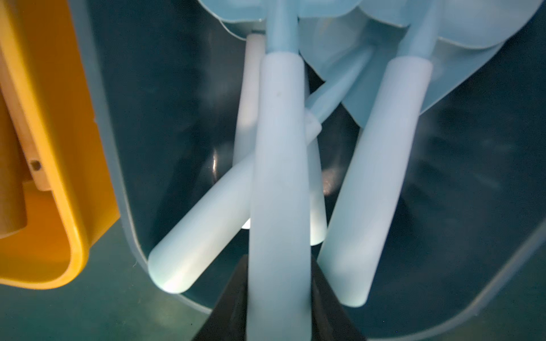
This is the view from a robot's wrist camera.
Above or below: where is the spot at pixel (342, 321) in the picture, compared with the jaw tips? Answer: below
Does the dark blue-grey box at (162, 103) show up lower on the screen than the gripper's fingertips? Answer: no
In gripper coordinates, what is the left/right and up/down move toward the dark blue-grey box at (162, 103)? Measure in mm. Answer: left by 56 mm, then up by 70 mm
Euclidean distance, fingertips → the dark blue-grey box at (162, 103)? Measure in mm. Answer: 95 mm
